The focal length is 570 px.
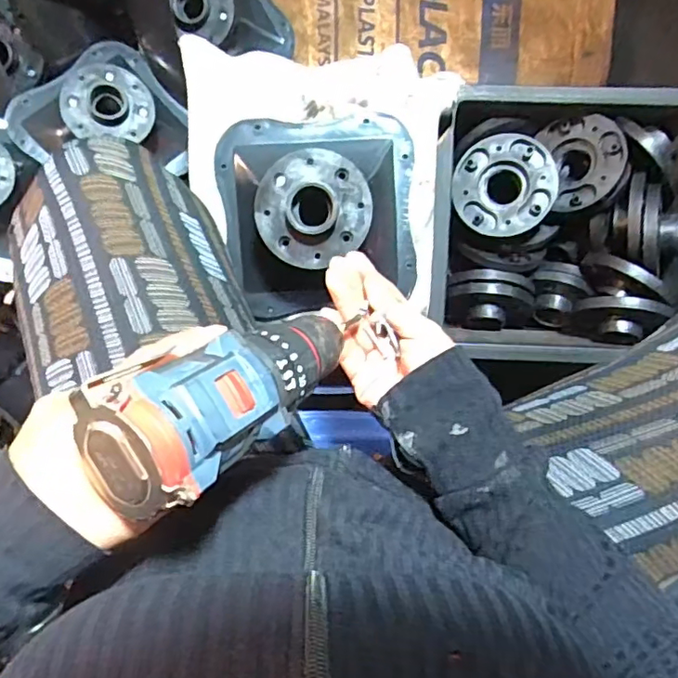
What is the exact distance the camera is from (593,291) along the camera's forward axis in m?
0.573

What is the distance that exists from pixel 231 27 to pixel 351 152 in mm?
314

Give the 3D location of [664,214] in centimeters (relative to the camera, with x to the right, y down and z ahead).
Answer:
(31.6, -12.1, 54.8)

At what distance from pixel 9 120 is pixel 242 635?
0.675 metres

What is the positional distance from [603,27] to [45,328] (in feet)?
2.423

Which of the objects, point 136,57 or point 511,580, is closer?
point 511,580

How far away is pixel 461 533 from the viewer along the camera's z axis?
1.182ft

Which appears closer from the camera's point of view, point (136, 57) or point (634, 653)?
point (634, 653)

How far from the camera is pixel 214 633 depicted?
8.02 inches

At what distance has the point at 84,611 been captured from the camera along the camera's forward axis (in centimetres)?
25.2

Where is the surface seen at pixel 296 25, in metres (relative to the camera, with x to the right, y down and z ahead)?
(-0.056, -0.415, 0.748)

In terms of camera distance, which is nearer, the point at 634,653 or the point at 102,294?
the point at 634,653

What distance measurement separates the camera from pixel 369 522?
0.310 meters

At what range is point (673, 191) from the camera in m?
0.553

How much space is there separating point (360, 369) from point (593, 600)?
0.656 ft

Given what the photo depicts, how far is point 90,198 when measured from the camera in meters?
0.426

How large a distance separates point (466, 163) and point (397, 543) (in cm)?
39.3

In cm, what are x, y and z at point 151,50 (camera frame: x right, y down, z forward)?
(-23.2, -35.8, 70.2)

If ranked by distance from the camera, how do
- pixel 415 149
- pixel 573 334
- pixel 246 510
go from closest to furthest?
pixel 246 510, pixel 415 149, pixel 573 334

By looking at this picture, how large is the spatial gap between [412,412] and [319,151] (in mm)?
239

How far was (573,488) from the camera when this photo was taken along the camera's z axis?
419 mm

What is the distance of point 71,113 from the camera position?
619 millimetres

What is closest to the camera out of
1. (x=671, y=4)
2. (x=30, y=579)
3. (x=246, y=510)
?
(x=30, y=579)
